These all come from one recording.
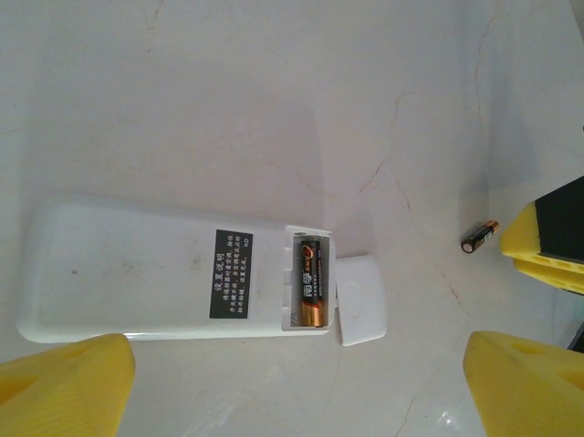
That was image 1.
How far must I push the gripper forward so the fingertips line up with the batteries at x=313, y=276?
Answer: ~8.0 cm.
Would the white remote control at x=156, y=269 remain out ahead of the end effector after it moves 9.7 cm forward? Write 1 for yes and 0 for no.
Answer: 0
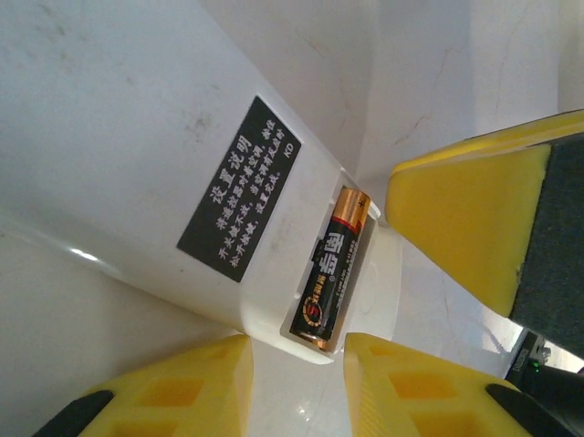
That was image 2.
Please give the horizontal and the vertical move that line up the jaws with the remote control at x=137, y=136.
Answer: 2.7 cm left, then 5.9 cm up.
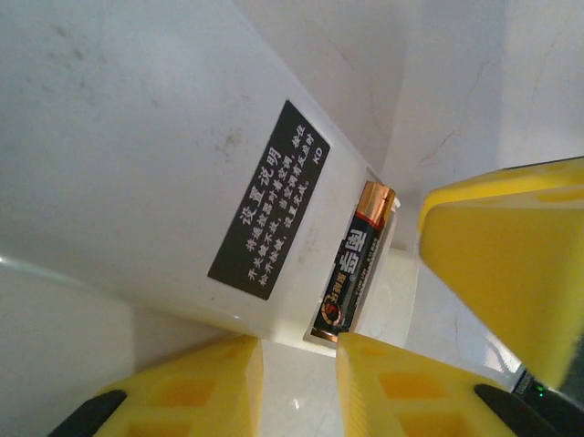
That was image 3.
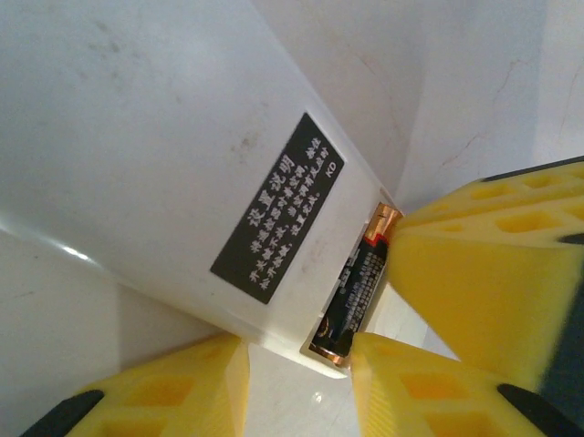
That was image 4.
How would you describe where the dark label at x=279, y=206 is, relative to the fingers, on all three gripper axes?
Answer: 0.4 cm left, then 4.3 cm up, then 0.3 cm back.
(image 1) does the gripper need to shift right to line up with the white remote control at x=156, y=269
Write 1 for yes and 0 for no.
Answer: 0
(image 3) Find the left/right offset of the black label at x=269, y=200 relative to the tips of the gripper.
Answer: 0.6 cm left.
